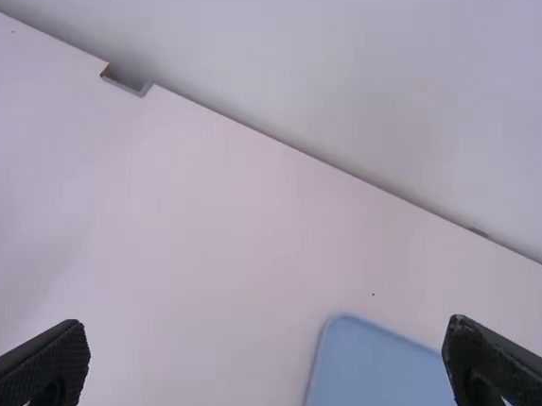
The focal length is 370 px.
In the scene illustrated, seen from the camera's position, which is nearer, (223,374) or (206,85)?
(223,374)

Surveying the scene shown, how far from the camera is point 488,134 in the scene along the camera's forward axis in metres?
0.44

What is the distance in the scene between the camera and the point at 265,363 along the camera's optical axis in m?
0.40

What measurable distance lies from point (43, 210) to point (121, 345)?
6.63 inches

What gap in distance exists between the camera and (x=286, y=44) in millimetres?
425

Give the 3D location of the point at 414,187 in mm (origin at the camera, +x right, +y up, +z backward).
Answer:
(212, 23, -551)

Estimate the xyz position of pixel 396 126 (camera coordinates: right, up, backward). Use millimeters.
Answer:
(159, 96, -472)

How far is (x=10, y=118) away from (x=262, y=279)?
0.35 m

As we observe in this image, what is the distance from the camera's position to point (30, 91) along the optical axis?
0.45 metres

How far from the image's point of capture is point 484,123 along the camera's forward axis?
42.9cm

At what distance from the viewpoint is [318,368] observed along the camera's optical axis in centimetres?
40.5

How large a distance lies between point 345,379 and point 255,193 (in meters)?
0.24

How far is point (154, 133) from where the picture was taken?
476mm

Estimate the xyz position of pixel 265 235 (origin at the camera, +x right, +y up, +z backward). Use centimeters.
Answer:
(-0.7, -4.0, -46.1)

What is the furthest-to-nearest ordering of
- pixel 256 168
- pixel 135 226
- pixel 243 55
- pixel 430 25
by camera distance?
pixel 256 168 > pixel 243 55 > pixel 135 226 > pixel 430 25

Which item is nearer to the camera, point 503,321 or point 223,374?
point 223,374

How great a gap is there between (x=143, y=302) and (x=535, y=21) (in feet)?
1.50

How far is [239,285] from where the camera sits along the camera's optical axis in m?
0.42

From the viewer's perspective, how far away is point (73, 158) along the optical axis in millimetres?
427

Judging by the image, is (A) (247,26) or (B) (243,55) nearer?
(A) (247,26)

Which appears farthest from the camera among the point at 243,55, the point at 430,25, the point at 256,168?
the point at 256,168

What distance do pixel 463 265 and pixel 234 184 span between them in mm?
348

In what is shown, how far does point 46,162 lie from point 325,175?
354mm
